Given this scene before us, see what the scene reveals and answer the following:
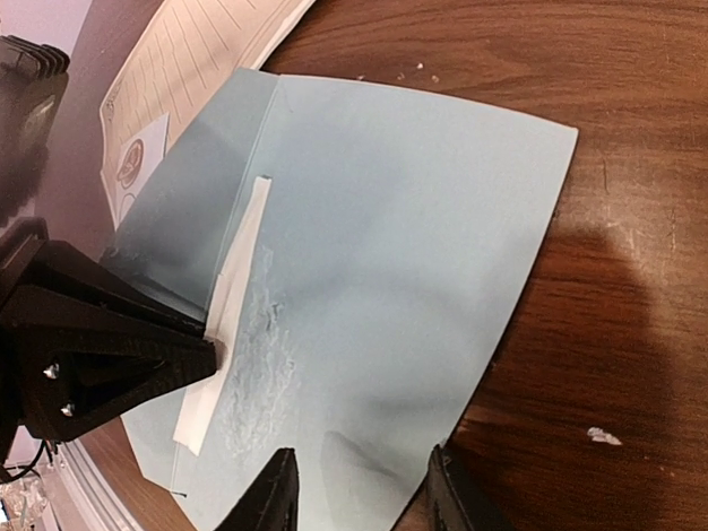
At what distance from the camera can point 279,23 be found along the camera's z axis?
0.13m

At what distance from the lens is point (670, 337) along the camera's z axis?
0.06m

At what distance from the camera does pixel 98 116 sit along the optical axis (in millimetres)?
281

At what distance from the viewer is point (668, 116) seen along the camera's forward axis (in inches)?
2.53

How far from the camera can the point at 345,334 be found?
0.363 ft

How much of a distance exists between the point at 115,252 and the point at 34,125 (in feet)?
0.22

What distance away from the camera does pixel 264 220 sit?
0.434 ft

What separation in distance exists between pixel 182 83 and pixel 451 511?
222mm

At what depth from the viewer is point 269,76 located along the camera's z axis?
0.14 metres

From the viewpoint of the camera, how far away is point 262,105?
137mm

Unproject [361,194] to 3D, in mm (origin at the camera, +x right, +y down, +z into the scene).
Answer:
(2, -21, 111)

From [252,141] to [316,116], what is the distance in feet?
0.10

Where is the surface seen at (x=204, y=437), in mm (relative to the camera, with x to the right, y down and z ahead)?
(-66, 75, 148)

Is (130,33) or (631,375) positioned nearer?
(631,375)

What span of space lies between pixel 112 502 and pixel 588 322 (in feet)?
1.18

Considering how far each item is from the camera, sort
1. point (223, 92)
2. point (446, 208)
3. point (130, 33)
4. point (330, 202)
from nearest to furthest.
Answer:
point (446, 208), point (330, 202), point (223, 92), point (130, 33)

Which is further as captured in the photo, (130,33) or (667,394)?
(130,33)

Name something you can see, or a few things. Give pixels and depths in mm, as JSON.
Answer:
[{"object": "round emblem", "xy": [137, 165], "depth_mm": 202}]
